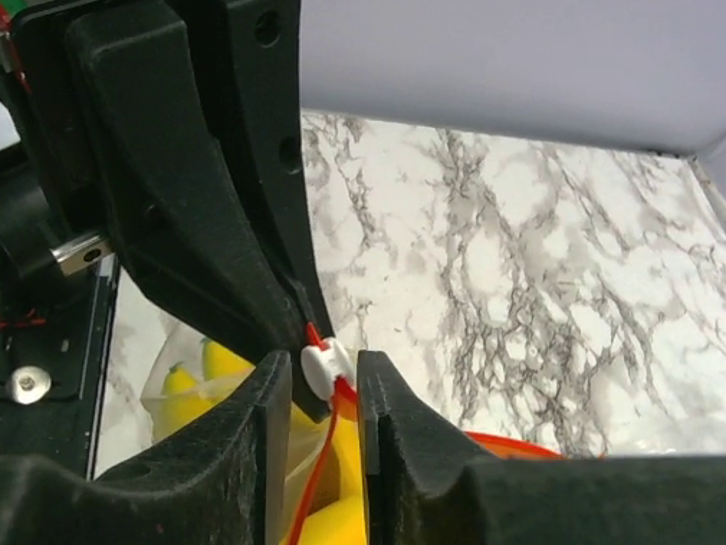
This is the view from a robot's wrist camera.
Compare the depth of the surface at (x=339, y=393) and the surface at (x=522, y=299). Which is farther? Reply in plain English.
From the camera's viewpoint, the farther of the surface at (x=339, y=393) and the surface at (x=522, y=299) is the surface at (x=522, y=299).

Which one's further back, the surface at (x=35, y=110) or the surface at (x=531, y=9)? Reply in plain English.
Of the pair the surface at (x=35, y=110) and the surface at (x=531, y=9), the one farther out is the surface at (x=531, y=9).

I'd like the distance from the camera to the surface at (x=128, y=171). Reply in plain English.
The picture puts the surface at (x=128, y=171) at a depth of 5.5 in.

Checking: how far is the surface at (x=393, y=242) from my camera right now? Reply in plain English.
From where the picture was taken, the surface at (x=393, y=242) is about 22.3 in away.

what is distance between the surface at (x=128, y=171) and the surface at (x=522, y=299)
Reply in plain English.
Going straight from the surface at (x=128, y=171) to the surface at (x=522, y=299) covers 19.1 in.

